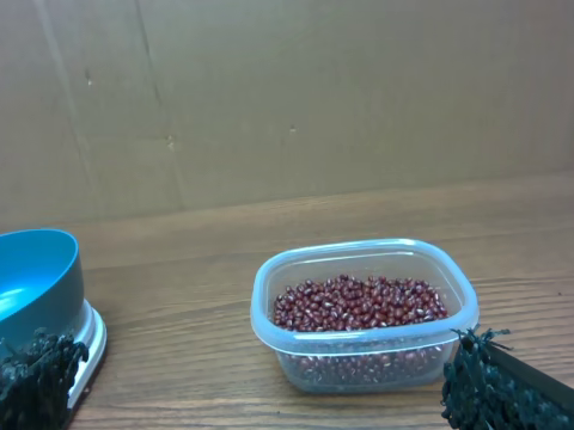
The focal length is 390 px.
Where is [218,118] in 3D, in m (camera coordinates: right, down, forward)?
(-0.104, -0.145, 0.578)

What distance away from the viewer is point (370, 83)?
1.846 feet

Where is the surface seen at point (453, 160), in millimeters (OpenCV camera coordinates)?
(259, -85, 616)

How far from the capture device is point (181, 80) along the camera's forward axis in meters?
0.553

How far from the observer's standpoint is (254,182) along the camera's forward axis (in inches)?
24.45

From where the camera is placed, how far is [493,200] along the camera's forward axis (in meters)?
0.549

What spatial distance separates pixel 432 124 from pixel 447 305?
0.369 metres

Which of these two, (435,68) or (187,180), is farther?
(187,180)

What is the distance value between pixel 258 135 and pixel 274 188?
0.291 feet

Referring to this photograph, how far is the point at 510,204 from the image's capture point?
52.9 centimetres

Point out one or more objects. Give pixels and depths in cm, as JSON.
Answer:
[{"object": "plain brown cardboard-like backdrop", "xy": [390, 96], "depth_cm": 57.1}]

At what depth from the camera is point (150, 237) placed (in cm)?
56.1

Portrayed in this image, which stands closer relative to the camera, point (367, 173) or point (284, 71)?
point (284, 71)

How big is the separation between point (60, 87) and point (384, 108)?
479 mm

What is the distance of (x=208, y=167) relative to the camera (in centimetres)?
61.0

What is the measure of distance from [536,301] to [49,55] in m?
0.664

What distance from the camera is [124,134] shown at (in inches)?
22.97
